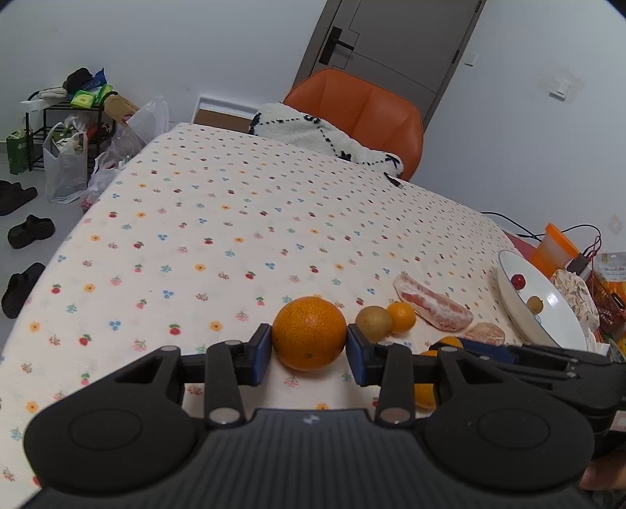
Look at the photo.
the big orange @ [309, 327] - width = 0.04 metres
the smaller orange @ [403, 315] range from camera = 0.21 metres
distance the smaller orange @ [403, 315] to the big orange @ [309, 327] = 0.10 metres
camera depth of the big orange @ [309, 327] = 0.14 metres
